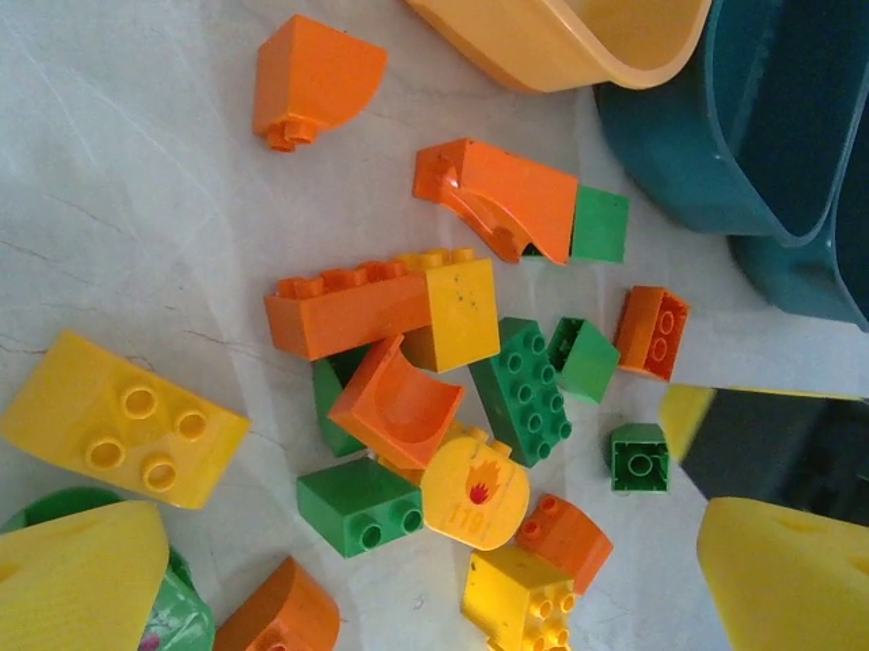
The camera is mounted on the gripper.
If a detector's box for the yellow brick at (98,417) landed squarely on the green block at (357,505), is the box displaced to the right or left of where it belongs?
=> right
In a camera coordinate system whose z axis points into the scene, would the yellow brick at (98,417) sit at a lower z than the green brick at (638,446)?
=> yes
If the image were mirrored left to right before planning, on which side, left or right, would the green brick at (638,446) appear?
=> left
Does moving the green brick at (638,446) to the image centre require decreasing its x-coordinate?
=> yes
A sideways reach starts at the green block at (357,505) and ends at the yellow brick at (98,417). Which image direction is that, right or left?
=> left
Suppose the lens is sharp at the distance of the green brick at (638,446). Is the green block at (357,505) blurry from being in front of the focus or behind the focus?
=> in front of the focus
